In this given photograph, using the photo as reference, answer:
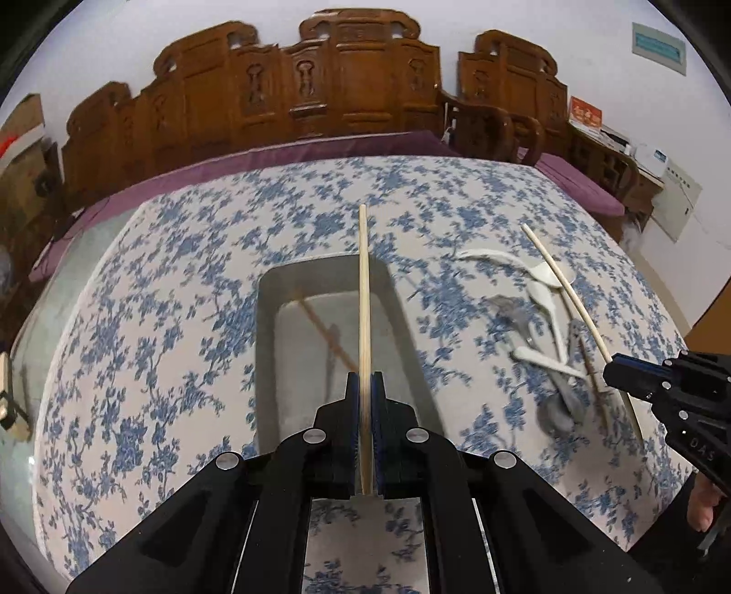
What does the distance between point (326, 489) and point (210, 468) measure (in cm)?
3.3

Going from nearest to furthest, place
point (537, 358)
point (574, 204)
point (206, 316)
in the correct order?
point (537, 358) → point (206, 316) → point (574, 204)

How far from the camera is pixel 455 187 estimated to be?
0.489 meters

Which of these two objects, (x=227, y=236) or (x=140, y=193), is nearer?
(x=227, y=236)

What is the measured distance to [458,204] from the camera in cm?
44.4

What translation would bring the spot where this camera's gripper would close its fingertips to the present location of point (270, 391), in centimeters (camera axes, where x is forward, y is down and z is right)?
(8.8, 3.2, -7.8)

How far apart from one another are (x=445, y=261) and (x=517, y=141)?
0.775 m

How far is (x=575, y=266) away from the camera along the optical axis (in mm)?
354

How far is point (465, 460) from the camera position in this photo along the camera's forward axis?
0.072 metres

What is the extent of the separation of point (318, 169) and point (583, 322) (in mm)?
553

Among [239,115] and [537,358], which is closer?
[537,358]

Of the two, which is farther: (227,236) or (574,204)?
(574,204)

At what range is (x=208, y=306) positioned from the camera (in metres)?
0.298

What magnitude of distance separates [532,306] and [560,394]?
119 mm

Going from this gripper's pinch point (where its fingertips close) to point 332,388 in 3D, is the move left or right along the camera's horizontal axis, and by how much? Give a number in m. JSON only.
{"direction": "left", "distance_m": 0.028}

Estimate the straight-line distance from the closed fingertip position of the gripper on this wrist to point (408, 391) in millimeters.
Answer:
120

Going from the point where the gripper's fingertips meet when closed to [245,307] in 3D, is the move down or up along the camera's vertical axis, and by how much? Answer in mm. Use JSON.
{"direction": "up", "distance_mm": 38}

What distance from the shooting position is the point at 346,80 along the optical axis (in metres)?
0.898

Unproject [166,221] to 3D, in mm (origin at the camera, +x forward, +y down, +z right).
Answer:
(439, -178, -396)

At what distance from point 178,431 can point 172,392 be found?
44mm

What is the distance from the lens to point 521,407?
22.4 centimetres

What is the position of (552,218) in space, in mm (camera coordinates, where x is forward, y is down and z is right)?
(444, -184, 371)

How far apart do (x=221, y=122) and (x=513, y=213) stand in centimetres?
120.8

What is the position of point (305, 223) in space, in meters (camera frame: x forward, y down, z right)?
(0.404, -0.132, -0.089)

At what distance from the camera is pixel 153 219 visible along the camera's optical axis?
453 millimetres

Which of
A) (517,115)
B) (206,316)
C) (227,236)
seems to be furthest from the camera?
(517,115)

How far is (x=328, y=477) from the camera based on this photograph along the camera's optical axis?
0.067 meters
